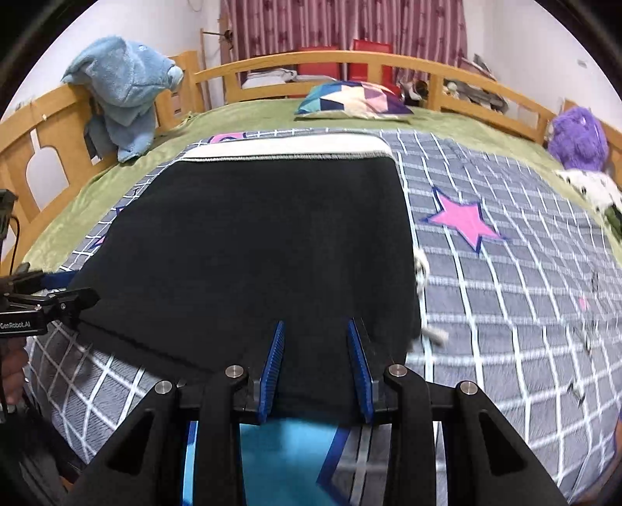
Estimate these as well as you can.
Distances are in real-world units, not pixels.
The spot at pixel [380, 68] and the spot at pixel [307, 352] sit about 1.083 metres from each other.
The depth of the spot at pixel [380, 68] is 0.718 metres.
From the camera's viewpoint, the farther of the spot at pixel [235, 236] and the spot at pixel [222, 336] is the spot at pixel [235, 236].
